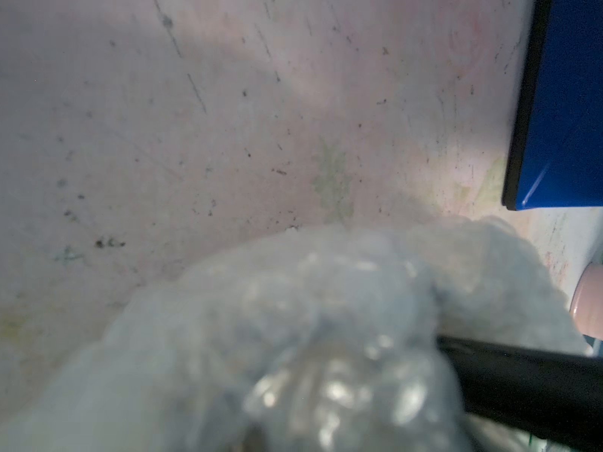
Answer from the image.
Less than 30 cm between the lens and the spot at x=475, y=26? True or false?
true
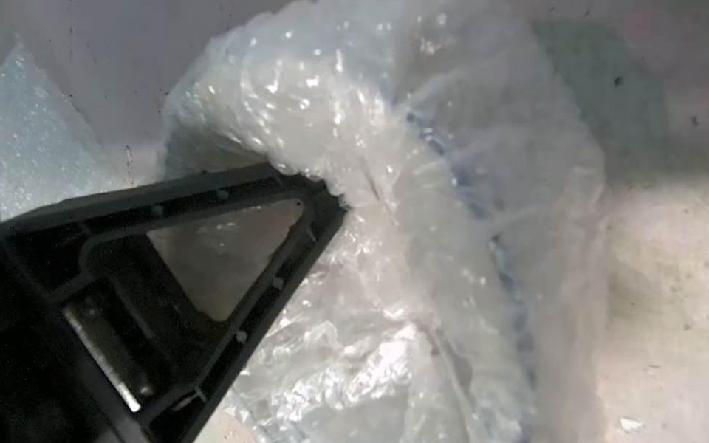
Less than 30 cm between the lens and the spot at x=608, y=239? True or false?
true
